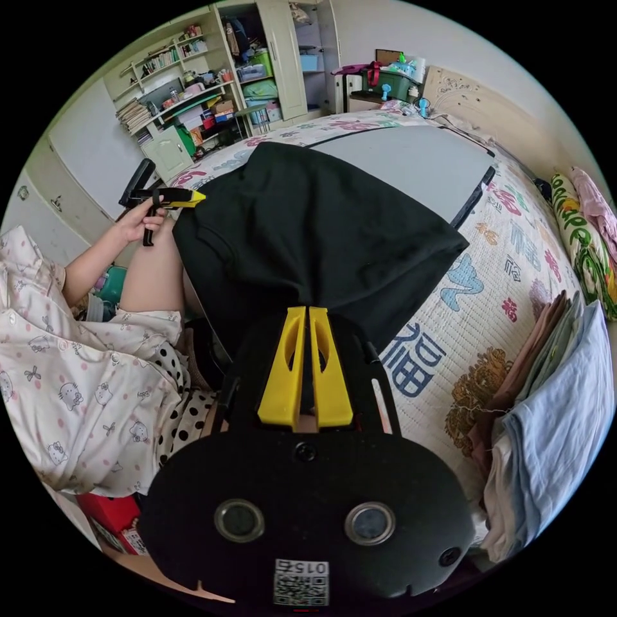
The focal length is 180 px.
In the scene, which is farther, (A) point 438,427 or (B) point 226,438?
(A) point 438,427

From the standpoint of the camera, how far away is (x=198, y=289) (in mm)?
394

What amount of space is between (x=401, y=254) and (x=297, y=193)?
316mm

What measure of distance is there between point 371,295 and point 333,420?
28.7cm

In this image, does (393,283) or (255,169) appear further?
(255,169)

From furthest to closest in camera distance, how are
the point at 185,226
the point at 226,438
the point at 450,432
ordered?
the point at 185,226, the point at 450,432, the point at 226,438

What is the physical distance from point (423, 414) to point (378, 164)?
2.389 feet

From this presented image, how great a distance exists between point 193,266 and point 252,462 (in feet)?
1.633

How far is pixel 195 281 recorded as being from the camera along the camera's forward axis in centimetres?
40.0

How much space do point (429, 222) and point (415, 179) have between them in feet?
0.830

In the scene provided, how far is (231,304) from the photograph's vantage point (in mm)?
364

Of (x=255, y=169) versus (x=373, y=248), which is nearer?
(x=373, y=248)

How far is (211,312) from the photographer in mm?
369

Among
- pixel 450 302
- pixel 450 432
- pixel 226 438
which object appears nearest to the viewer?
pixel 226 438

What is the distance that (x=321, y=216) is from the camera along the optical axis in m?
0.381

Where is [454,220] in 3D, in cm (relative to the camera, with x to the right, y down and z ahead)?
(40.4, -25.3, 35.7)

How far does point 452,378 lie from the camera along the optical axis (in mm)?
264

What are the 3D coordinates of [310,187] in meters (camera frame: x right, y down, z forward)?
(0.009, -0.345, 0.427)

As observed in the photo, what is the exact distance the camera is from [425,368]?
280mm

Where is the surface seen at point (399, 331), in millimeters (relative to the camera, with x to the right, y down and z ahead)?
(172, 34, 311)

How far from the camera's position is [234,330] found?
34.8cm

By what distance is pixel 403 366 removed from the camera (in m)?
0.288

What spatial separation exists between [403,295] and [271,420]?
0.329 meters
